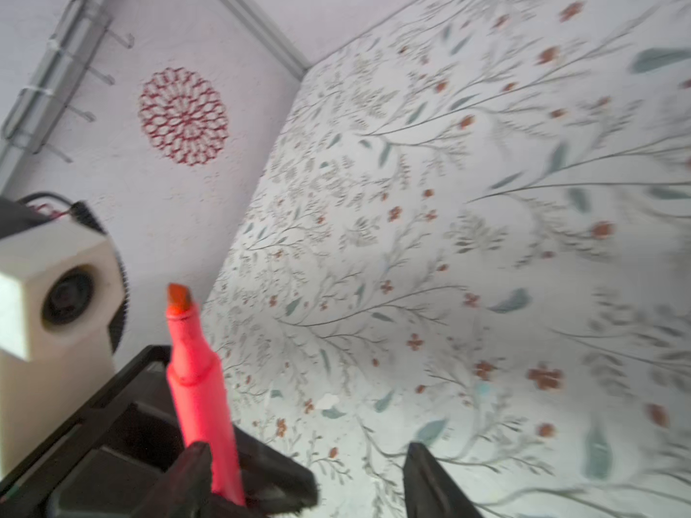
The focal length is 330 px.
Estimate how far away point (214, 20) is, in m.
0.66
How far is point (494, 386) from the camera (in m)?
0.22
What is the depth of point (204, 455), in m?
0.09
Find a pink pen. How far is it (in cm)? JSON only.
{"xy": [195, 369], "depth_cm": 9.1}
